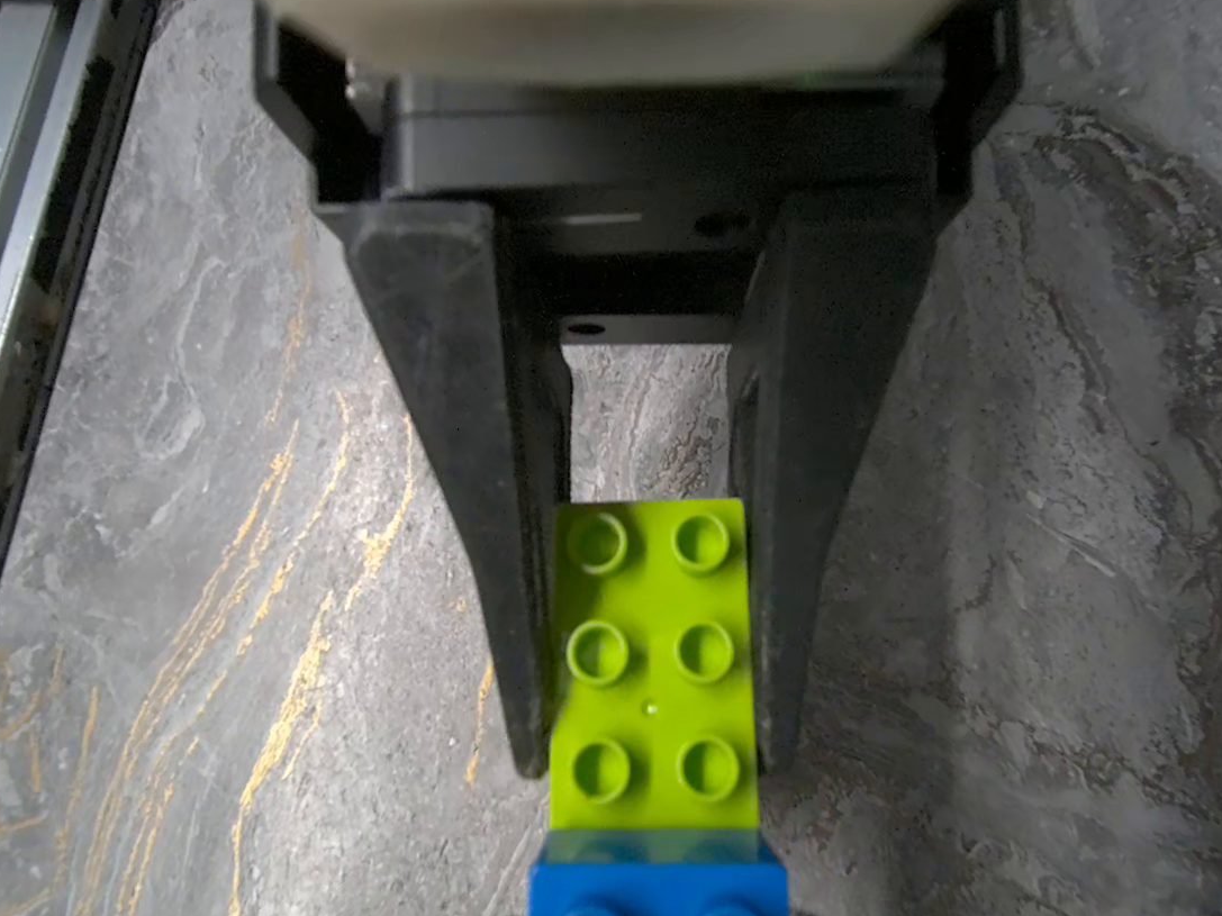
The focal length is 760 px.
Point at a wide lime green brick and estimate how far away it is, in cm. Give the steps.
Location: (654, 729)
Endpoints: (561, 664), (749, 663)
Apparent size = sqrt((749 - 561)^2 + (664 - 663)^2) = 188 px
Actual size: about 2.9 cm
Distance = focal length * actual size / apparent size = 760 * 2.9 / 188 = 11.7 cm
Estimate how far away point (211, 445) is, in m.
0.24
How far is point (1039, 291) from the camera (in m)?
0.25
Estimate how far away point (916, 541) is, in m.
0.23
